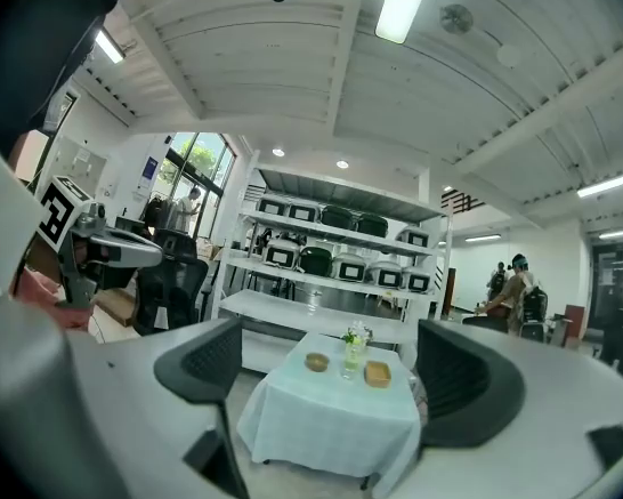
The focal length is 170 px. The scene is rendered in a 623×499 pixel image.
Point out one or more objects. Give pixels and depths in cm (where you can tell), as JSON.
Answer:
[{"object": "small square table", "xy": [328, 427]}, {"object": "container", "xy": [378, 373], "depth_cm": 72.4}, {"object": "round brown dish", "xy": [318, 362], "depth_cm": 75.1}, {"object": "table rise white shelves", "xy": [339, 247]}]

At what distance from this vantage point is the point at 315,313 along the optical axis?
1653 mm

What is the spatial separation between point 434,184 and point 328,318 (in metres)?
2.07

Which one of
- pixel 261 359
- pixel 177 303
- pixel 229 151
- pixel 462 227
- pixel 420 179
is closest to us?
pixel 177 303

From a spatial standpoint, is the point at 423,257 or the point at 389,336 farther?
the point at 423,257

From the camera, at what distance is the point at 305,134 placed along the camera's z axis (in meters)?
1.90

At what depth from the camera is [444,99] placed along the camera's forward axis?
1.00m

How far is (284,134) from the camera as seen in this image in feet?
6.39

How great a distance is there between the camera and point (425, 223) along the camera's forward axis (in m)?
1.80

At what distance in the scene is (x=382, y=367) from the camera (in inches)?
29.49

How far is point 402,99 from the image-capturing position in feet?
3.96

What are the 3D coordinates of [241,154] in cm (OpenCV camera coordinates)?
(-315.1, -408.8, 668.5)

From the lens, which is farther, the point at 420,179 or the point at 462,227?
the point at 462,227

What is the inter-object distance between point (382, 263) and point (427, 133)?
5.440 ft

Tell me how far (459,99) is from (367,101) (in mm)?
925

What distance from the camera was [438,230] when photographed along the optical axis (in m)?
1.75

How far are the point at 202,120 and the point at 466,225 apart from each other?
5772 mm

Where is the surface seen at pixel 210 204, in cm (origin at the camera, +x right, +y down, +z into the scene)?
(-390.5, -164.7, 603.6)
